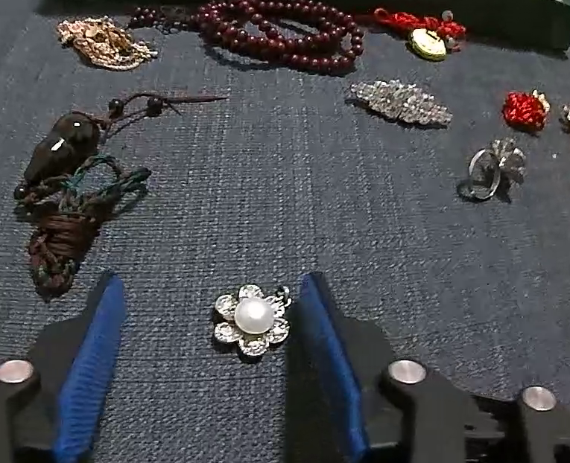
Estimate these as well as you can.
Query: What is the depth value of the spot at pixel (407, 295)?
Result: 140 mm
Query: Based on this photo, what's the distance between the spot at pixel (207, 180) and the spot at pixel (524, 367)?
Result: 124 mm
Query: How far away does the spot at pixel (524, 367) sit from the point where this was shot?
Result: 132 mm
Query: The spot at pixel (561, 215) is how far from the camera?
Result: 171 mm
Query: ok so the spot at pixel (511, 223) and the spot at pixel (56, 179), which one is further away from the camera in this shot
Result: the spot at pixel (511, 223)
